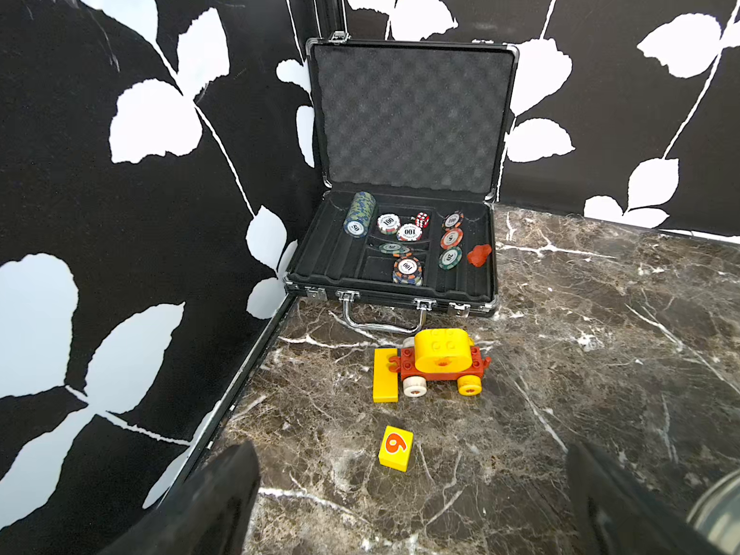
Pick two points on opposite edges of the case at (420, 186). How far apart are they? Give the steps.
Actual size ≈ 29.9 cm
Edges: (322, 178), (493, 192)
Size in the image = √((493 - 322)² + (192 - 178)²) = 172 px
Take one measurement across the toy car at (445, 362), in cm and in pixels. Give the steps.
Actual size ≈ 13.8 cm
Edges: (374, 367), (490, 360)
Size in the image = √((490 - 374)² + (367 - 360)²) = 116 px
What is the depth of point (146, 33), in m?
0.257
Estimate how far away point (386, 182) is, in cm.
56.3
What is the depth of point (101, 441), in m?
0.282
